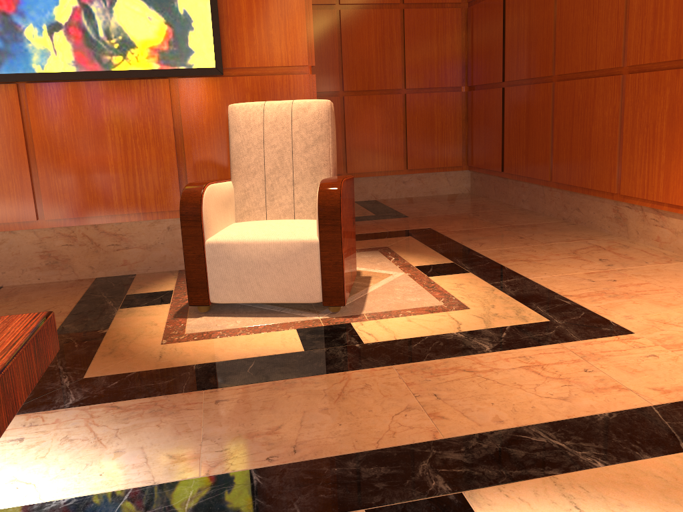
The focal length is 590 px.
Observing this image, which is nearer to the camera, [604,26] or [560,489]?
[560,489]

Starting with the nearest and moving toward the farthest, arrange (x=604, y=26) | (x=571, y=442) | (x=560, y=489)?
(x=560, y=489), (x=571, y=442), (x=604, y=26)

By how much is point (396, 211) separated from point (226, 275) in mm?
2822

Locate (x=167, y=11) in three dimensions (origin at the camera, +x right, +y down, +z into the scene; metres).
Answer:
(-0.95, -1.20, 3.21)

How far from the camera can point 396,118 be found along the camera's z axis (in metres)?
5.88

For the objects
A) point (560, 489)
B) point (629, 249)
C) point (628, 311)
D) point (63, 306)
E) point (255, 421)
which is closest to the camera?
point (560, 489)

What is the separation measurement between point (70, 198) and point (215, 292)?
1238 mm

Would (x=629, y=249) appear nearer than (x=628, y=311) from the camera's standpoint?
No

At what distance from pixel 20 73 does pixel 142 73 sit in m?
0.62

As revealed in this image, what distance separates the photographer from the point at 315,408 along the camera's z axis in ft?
5.99

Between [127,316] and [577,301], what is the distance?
2084 mm

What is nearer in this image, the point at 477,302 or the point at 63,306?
the point at 477,302

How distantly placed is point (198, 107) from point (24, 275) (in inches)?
54.9

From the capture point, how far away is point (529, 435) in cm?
162

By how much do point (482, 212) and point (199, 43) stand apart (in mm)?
2819

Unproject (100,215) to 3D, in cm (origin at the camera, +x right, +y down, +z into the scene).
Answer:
(-139, -10, 339)

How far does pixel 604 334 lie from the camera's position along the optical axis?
2.30 meters

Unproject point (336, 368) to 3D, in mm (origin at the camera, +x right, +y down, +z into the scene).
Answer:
(-18, 484, 2105)

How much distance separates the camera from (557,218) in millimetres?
4655

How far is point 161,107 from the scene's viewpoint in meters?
3.35

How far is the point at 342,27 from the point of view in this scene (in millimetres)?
5611

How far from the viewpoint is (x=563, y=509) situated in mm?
1324

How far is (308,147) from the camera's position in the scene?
9.71 feet
